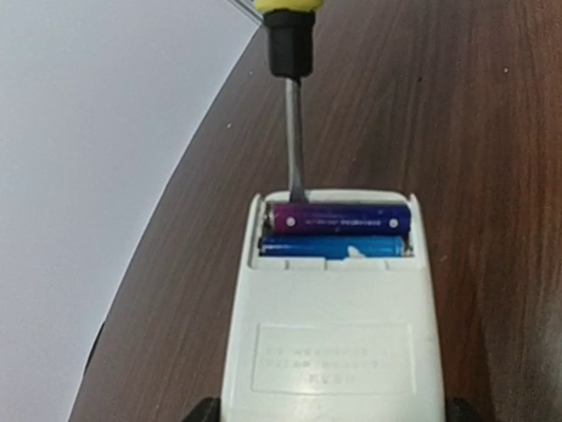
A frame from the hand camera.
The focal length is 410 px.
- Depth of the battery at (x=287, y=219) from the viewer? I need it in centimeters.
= 11.8
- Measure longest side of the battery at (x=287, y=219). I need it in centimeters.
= 4.2
